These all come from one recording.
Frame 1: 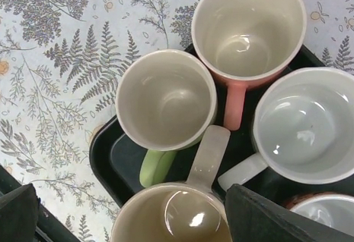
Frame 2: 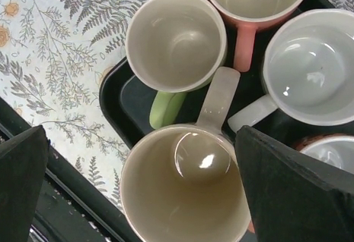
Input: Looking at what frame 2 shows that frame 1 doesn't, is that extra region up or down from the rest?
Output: Down
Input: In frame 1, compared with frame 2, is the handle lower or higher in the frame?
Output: Lower
